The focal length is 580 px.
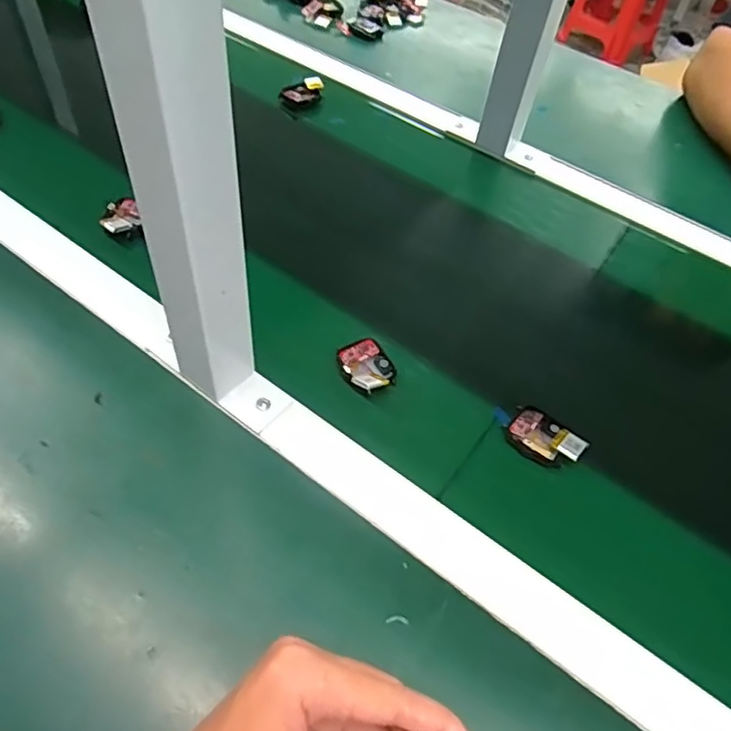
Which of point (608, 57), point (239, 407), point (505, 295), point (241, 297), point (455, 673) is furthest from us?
point (608, 57)

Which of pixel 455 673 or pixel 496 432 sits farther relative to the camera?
pixel 496 432

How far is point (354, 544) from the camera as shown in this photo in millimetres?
369

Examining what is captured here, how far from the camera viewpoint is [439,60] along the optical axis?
81.0 cm

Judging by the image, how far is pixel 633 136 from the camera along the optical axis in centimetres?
76.6

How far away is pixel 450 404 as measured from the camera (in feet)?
1.473

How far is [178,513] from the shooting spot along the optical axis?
0.370 m

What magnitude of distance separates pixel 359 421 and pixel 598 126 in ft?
1.857

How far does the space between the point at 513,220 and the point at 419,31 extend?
42.0cm

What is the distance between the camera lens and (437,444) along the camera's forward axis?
427 millimetres

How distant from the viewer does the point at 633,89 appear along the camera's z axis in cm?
77.5

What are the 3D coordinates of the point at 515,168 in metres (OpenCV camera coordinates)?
(0.168, -0.222, 0.657)

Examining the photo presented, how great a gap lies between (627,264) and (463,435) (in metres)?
0.301

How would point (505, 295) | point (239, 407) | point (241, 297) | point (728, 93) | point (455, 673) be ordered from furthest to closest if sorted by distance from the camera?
point (728, 93) > point (505, 295) > point (239, 407) > point (241, 297) > point (455, 673)

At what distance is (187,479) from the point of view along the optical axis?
0.383 meters

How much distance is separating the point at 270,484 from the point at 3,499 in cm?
16.6

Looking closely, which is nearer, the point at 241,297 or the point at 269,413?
the point at 241,297

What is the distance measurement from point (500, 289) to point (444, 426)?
0.182 m

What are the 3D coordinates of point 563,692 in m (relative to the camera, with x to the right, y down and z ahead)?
(0.113, 0.186, 0.332)

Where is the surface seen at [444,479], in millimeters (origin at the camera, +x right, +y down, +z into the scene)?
(55, 80, 410)

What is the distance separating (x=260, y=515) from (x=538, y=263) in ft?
1.193

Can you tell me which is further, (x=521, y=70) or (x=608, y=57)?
(x=608, y=57)

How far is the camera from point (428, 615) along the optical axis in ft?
1.148
